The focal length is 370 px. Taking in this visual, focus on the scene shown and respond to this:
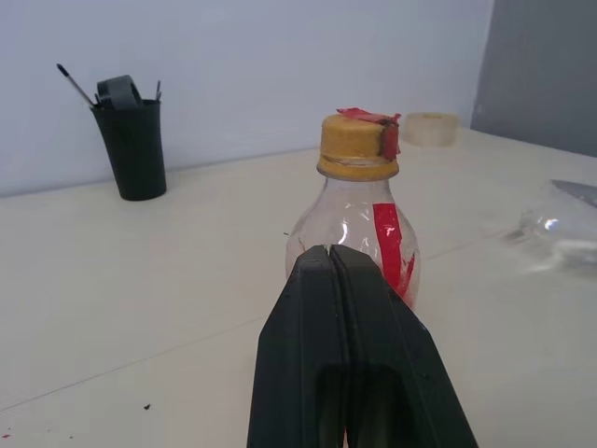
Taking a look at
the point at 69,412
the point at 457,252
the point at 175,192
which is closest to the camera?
the point at 69,412

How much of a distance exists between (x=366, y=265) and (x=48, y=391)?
8.82 inches

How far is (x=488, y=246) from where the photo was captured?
348 mm

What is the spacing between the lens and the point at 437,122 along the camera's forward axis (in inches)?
25.78

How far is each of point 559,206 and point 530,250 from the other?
0.154 feet

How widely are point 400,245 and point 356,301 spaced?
0.061m

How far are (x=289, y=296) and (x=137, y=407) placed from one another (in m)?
0.178

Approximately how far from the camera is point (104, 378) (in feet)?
0.712

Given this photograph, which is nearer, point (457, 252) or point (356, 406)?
point (356, 406)

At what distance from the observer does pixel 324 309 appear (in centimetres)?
6.6

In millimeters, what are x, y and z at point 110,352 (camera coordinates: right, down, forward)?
(-121, 83, 235)

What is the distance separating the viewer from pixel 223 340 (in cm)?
24.5

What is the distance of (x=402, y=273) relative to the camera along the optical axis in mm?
124

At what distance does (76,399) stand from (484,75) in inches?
35.82

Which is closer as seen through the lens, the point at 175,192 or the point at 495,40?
the point at 175,192

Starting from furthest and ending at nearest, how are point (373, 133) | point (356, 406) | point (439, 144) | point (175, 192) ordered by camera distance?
point (439, 144) → point (175, 192) → point (373, 133) → point (356, 406)

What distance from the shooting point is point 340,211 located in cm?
12.9

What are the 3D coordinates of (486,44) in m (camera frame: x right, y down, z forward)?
(0.414, -0.395, 0.778)

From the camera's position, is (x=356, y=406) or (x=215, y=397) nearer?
(x=356, y=406)

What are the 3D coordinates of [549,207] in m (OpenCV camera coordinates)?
(0.234, -0.017, 0.330)

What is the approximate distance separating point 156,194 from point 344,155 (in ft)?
1.291

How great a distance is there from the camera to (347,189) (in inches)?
5.05

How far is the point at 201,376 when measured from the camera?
21.8 centimetres
